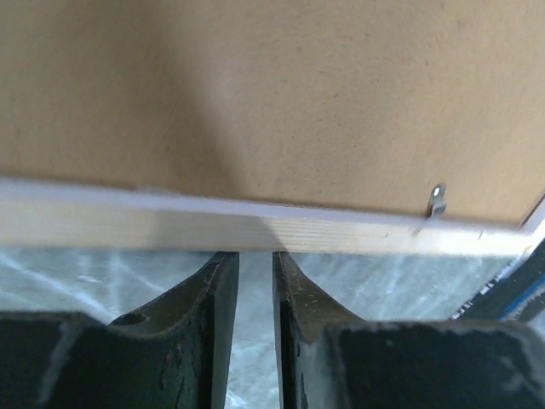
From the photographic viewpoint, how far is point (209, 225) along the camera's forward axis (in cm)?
13.7

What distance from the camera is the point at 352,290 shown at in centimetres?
20.2

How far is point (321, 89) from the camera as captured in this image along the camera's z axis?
0.123m

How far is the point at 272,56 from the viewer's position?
0.361ft

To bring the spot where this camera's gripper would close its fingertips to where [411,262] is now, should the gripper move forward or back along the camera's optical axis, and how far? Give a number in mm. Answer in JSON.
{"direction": "forward", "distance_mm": 62}

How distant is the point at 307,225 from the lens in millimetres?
153

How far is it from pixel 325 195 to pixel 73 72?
98 millimetres

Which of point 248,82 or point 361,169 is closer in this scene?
point 248,82

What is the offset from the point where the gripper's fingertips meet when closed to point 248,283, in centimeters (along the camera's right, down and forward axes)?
(-0.3, 1.7, 1.7)

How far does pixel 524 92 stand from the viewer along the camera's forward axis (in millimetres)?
154

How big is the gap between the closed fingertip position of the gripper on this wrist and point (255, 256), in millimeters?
9

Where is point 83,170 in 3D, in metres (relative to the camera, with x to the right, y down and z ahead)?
(-0.058, -0.010, 0.112)

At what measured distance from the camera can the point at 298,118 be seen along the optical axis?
126 millimetres

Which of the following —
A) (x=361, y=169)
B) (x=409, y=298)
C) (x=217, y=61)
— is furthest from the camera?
(x=409, y=298)

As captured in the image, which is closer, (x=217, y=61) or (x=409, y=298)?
(x=217, y=61)

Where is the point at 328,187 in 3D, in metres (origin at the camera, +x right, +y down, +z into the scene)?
(0.023, -0.007, 0.150)

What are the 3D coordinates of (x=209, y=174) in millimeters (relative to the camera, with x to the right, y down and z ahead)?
(-22, -11, 128)

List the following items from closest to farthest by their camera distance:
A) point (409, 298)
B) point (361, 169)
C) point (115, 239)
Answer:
point (115, 239) < point (361, 169) < point (409, 298)

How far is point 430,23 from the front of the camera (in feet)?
0.395

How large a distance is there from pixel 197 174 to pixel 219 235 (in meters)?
0.027

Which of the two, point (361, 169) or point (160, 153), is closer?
point (160, 153)

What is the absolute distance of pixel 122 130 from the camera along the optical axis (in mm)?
109

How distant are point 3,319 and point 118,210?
9.3 cm

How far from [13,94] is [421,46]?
123mm

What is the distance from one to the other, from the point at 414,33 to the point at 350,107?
3.1 centimetres

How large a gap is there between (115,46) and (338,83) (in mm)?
69

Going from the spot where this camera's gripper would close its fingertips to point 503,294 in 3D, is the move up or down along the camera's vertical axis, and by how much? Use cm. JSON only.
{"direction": "down", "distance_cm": 5.2}
